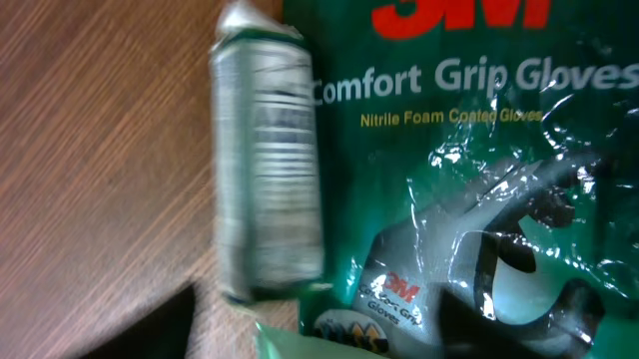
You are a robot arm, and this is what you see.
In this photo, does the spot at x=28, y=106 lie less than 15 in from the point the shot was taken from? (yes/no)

yes

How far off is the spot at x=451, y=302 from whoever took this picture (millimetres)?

about 81 mm

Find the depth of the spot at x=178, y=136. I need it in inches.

about 5.9 in

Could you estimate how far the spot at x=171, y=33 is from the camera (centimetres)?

about 14.8 cm

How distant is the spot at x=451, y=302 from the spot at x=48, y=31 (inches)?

about 8.1 in

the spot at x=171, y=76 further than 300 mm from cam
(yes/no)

no

